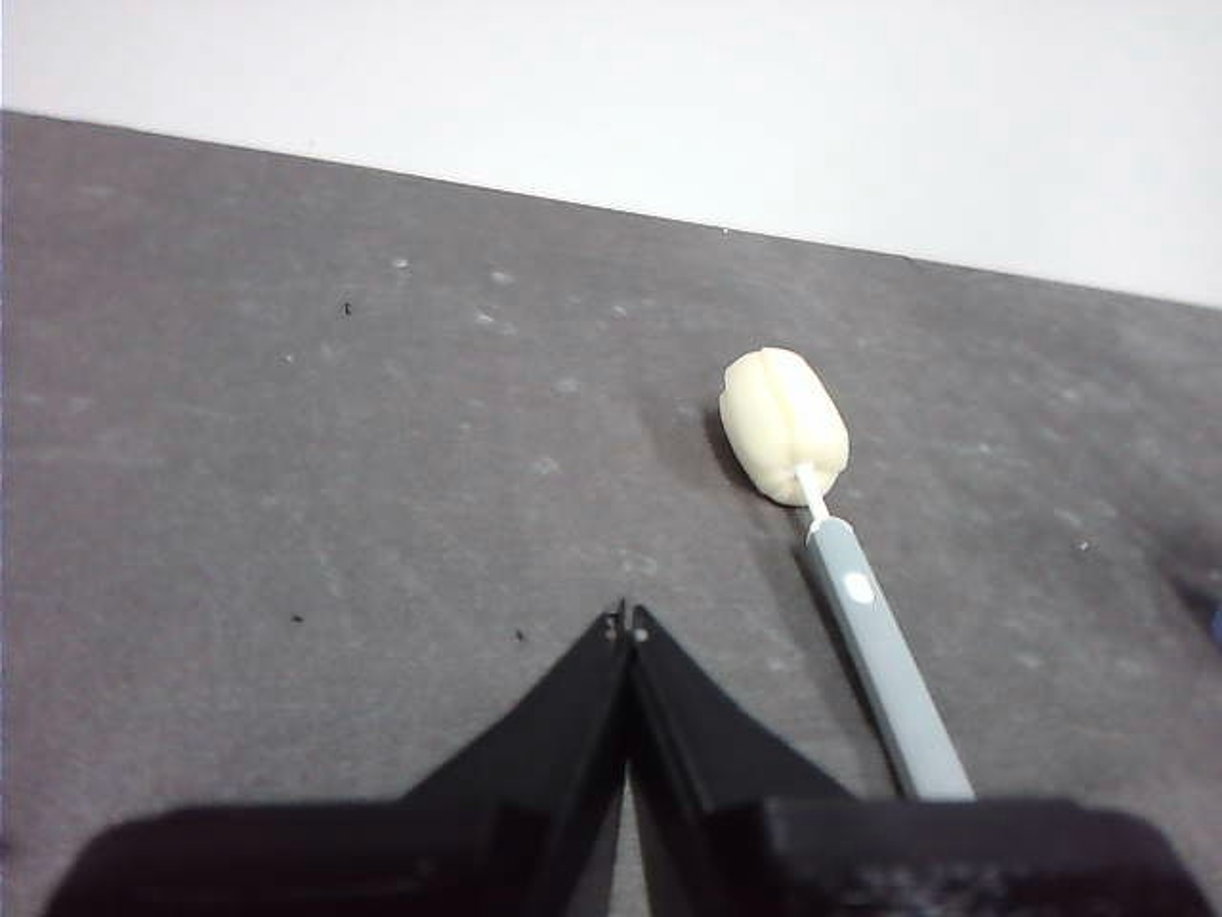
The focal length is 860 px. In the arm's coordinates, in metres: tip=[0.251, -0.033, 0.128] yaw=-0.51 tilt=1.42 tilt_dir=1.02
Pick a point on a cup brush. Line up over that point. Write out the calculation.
Cup brush: pixel (841, 564)
Going straight down, the gripper lands: below the image
Gap right in the image ≈ 0.109 m
Gap up in the image ≈ 0.173 m
Image right, in the arm's axes = (cos(yaw), sin(yaw)) = (cos(-0.51), sin(-0.51)) = (0.873, -0.488)
Image up, in the arm's axes = (-sin(yaw), cos(yaw)) = (0.488, 0.873)
Move = gap right · image right + gap up · image up = 0.109 · (0.873, -0.488) + 0.173 · (0.488, 0.873) = (0.180, 0.098) m
Target = tip + move = (0.251, -0.033) + (0.180, 0.098) = (0.431, 0.065) m
Distance to move = √(0.180² + 0.098²) = 0.205 m
Lined up before moving (within 0.02 m)? 0.205 ≥ 0.02, so no
